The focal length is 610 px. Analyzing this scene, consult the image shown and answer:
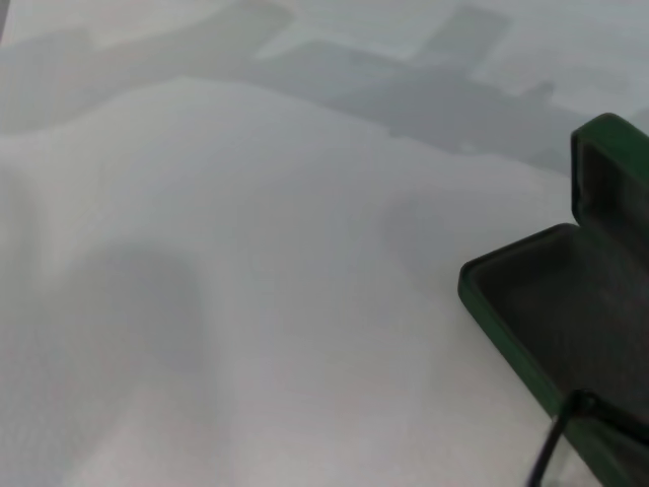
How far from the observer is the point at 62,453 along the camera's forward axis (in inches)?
9.79

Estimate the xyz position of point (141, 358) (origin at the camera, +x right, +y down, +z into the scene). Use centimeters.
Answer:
(-8.5, 5.1, 27.5)

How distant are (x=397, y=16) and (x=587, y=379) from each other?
0.303 meters

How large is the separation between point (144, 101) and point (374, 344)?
23.1cm

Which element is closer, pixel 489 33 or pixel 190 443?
pixel 190 443

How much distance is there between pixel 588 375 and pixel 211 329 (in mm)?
162

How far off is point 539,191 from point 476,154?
43 mm

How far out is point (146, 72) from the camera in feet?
1.372

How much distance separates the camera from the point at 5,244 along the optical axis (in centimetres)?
32.2

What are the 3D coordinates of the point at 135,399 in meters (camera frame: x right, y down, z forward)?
(-0.083, 0.066, 0.263)

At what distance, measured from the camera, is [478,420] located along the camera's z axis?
0.250 meters

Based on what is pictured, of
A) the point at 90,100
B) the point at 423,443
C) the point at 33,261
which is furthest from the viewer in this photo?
the point at 90,100

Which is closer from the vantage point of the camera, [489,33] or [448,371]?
[448,371]

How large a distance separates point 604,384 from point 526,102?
7.64 inches

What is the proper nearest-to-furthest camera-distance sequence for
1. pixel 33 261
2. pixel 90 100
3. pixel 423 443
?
pixel 423 443
pixel 33 261
pixel 90 100

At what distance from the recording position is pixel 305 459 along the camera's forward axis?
24.3cm

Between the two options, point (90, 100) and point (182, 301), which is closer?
point (182, 301)

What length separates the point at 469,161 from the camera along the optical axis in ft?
1.135

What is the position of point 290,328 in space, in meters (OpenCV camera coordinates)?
(-0.019, 0.038, 0.281)

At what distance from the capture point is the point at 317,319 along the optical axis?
28.3 centimetres

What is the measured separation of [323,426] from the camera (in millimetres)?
251

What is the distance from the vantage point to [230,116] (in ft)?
1.260

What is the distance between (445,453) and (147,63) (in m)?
0.325
